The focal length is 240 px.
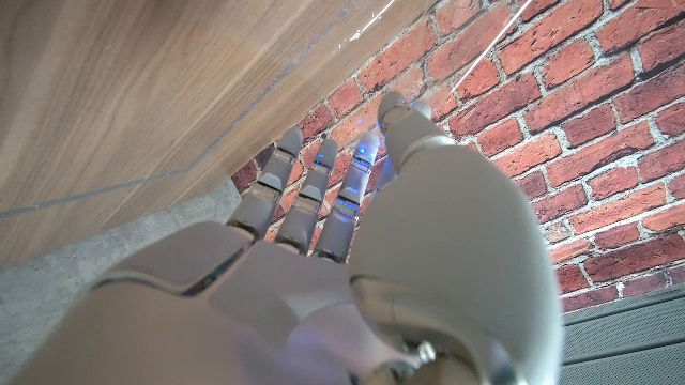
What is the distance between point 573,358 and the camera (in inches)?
46.64

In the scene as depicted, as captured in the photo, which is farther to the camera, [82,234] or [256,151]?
[256,151]

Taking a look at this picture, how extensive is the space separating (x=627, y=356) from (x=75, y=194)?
1983 mm

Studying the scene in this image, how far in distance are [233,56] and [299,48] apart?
106mm

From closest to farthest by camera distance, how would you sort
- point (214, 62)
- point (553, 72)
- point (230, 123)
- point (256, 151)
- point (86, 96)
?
point (86, 96) < point (214, 62) < point (230, 123) < point (553, 72) < point (256, 151)

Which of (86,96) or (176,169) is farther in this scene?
(176,169)

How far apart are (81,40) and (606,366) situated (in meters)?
1.94

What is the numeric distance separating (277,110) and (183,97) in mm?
234

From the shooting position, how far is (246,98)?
38.3 cm

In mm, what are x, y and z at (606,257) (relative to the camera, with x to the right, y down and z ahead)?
(654, 132, 599)

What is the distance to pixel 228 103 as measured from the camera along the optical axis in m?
0.36

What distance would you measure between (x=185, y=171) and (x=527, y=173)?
0.78 meters

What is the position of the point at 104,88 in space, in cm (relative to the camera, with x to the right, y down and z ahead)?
(-21.3, -9.1, 20.9)

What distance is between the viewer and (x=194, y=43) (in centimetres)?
22.5

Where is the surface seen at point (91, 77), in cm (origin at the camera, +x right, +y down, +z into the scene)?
(-20.7, -9.2, 19.3)

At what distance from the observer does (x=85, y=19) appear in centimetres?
15.5

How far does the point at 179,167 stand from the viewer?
1.509 ft

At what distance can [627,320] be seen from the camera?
110.2 centimetres

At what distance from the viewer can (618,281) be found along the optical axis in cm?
58.7

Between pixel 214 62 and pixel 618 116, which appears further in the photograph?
pixel 618 116

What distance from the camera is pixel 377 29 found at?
45.4cm

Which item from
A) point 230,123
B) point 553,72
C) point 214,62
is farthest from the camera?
point 553,72

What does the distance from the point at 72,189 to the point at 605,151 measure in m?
0.96
